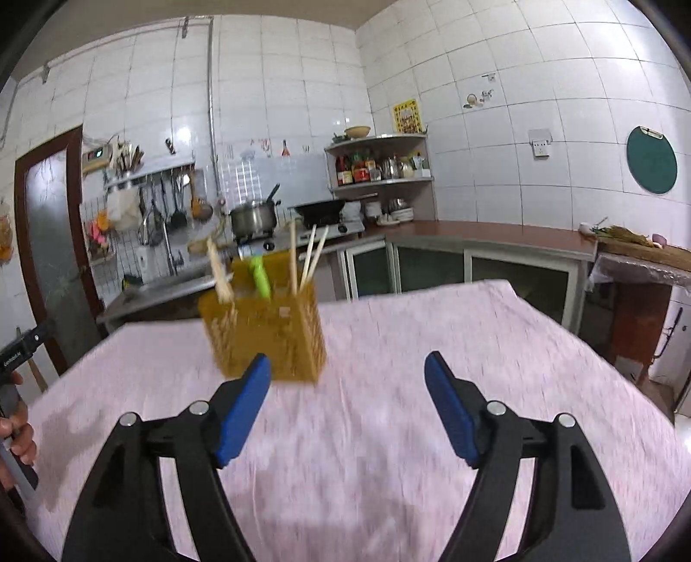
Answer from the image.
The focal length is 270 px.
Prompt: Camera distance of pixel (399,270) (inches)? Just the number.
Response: 60.1

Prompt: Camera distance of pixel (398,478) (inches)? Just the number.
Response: 7.2

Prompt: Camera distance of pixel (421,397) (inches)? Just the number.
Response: 11.0

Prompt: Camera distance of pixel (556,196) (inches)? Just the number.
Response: 41.3

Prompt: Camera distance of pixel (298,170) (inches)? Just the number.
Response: 67.8

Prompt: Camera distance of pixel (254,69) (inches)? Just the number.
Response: 53.0

